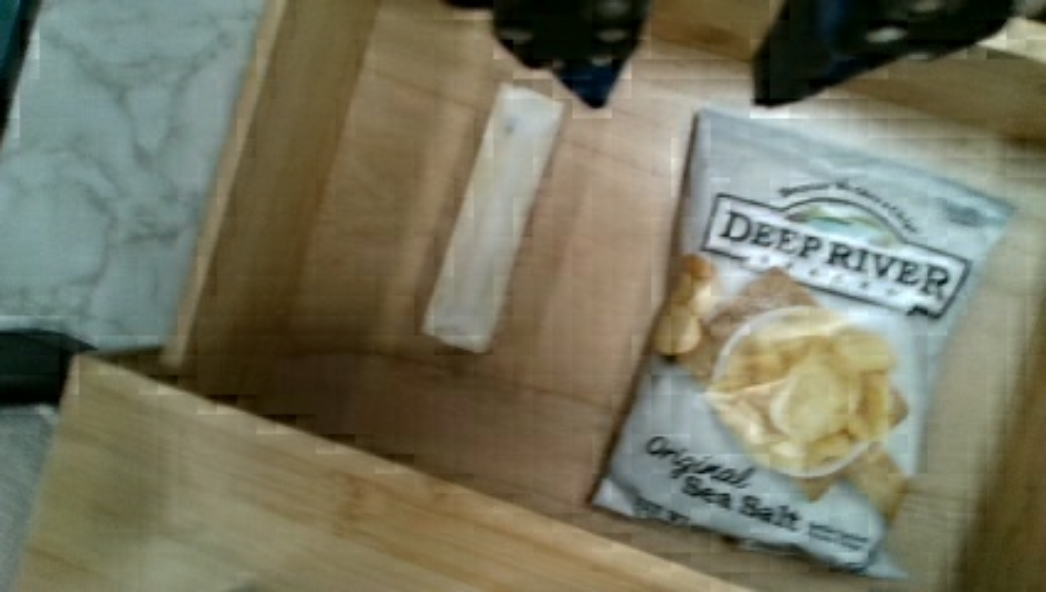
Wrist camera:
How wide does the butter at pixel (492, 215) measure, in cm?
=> Somewhere near 3.0 cm.
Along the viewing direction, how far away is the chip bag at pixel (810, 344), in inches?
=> It's roughly 12.3 in from the lens.
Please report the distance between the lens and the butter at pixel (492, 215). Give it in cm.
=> Close to 33.5 cm.
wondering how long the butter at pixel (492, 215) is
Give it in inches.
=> It's about 4.6 in long.
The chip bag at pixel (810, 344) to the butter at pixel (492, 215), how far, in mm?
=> roughly 144 mm
